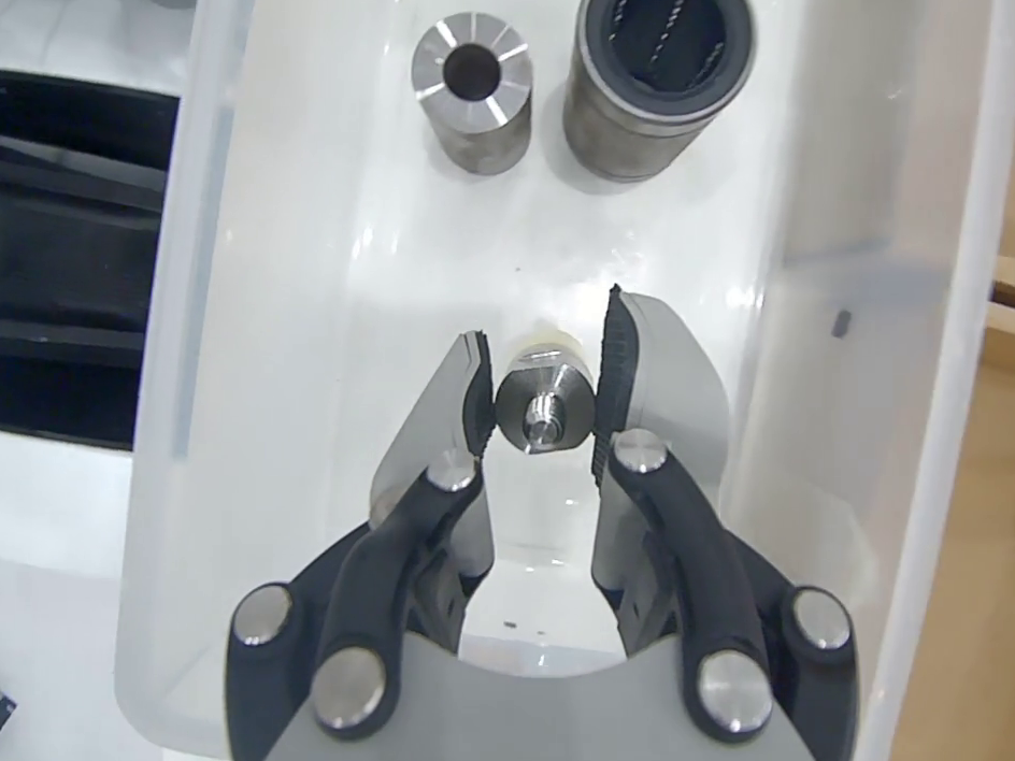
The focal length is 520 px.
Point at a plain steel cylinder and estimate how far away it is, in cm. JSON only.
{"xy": [666, 26], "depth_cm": 16.4}
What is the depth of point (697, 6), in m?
0.15
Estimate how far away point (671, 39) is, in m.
0.17
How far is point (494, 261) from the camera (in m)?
0.21
